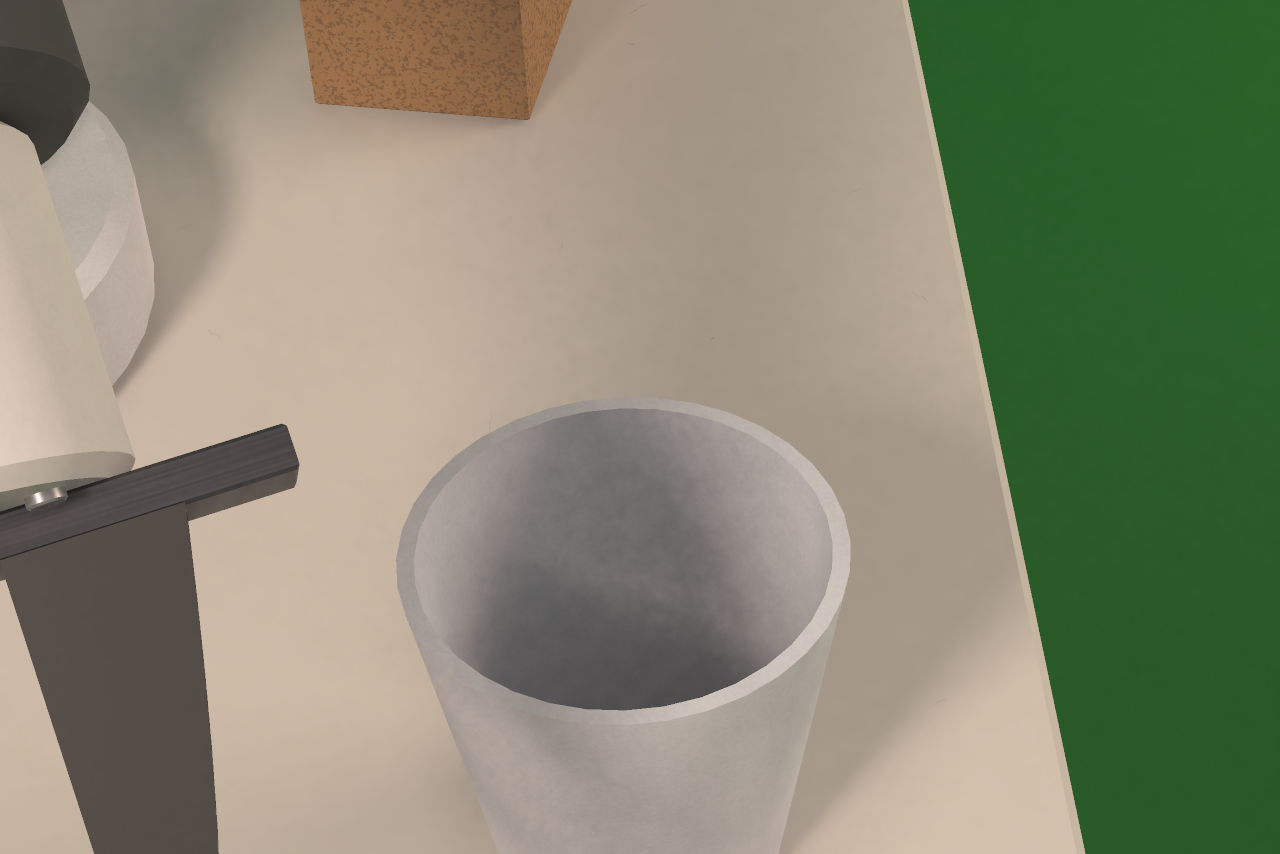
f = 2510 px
The camera's distance to the point at (1258, 5) is greater than its distance to the point at (555, 496) by 1308 mm.
The depth of the point at (654, 568) exceeds that of the point at (169, 763) by 168 mm.
Between the point at (108, 63) and the cup at (627, 615), the nearer to the camera turns out to be the cup at (627, 615).
Between the point at (797, 736) and the point at (96, 831), the more distant from the lens is the point at (797, 736).
The straight-line distance between the cup at (627, 615) and the point at (108, 63) is 271 mm.
